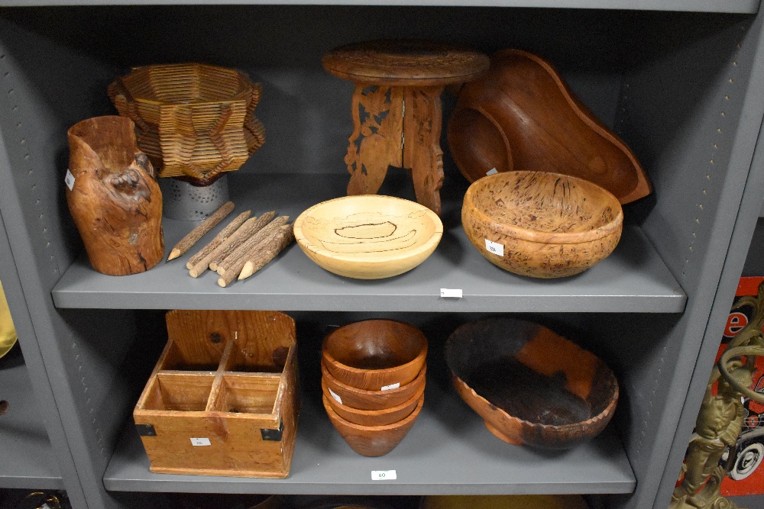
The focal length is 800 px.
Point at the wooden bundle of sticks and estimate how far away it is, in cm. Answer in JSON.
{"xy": [236, 244], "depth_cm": 127.9}
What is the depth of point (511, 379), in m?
1.534
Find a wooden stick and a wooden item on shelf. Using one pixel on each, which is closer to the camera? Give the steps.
Wooden stick: pixel (249, 245), depth: about 127.2 cm
Wooden item on shelf: pixel (538, 129), depth: about 141.6 cm
Depths: 127.2 < 141.6
Closer to the camera: wooden stick
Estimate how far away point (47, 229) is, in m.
1.171
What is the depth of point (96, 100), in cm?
131.3
